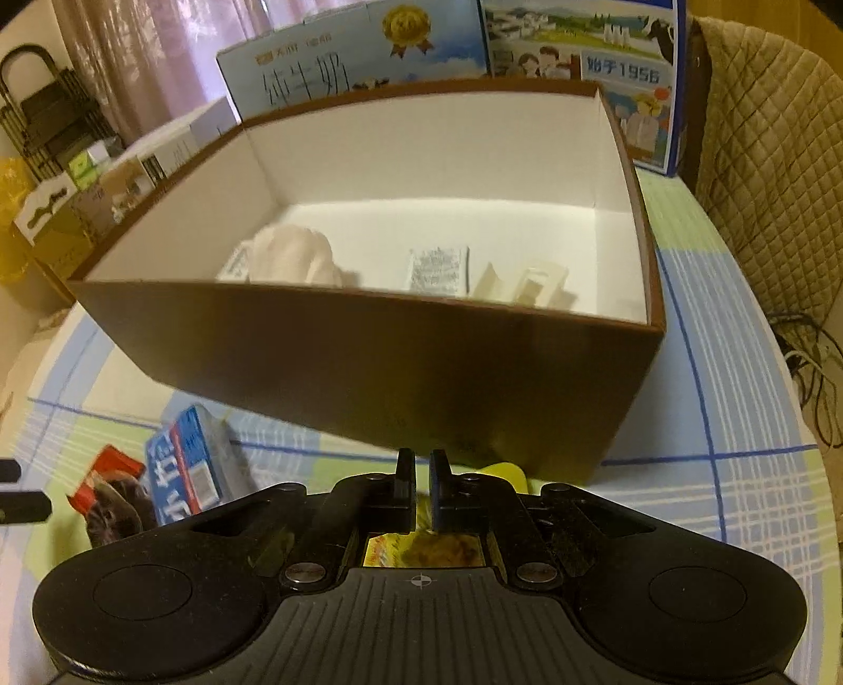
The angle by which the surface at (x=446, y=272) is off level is 7 degrees.
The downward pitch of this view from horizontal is 49 degrees.
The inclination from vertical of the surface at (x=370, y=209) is 87 degrees.
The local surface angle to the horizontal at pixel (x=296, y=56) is 90 degrees.
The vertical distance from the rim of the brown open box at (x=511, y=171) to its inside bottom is 0.12 metres.
